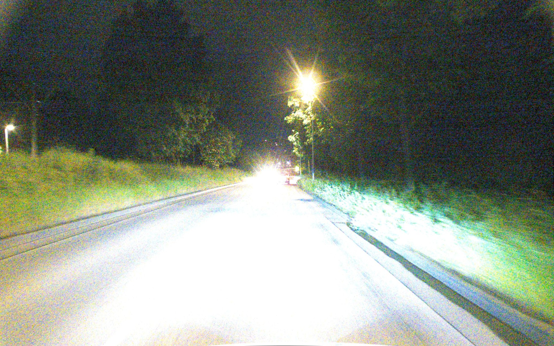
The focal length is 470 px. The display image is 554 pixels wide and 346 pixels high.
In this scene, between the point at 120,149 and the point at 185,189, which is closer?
the point at 185,189

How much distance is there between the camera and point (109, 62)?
3395cm

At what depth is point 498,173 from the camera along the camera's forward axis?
21.6 meters

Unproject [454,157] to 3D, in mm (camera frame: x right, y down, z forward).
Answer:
(10200, -708, 27535)

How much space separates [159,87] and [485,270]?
29.4 metres

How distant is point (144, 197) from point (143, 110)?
12.9 metres

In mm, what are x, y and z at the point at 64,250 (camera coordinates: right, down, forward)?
(-4162, 1463, 8939)

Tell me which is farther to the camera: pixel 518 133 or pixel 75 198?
pixel 518 133

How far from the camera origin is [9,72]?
45.1 meters

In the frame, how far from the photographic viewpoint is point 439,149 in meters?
29.5

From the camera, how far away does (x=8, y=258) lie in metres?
8.12

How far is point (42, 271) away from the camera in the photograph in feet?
23.3

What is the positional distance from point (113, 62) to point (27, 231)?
26.2 m

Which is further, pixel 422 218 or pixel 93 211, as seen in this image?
pixel 93 211

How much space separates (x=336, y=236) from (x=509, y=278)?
609 centimetres

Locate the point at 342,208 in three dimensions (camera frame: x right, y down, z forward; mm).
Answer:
(2209, 1342, 16976)

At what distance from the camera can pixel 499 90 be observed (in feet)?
59.6

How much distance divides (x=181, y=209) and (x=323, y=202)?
684 centimetres

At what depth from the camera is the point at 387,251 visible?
30.3 feet

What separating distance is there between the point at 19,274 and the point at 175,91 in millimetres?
29385

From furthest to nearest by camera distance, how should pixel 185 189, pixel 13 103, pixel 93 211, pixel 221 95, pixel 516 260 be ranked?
pixel 13 103 > pixel 221 95 > pixel 185 189 > pixel 93 211 > pixel 516 260

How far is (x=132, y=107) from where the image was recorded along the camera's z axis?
30598 mm

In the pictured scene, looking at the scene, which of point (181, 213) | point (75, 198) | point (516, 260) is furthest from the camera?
point (181, 213)
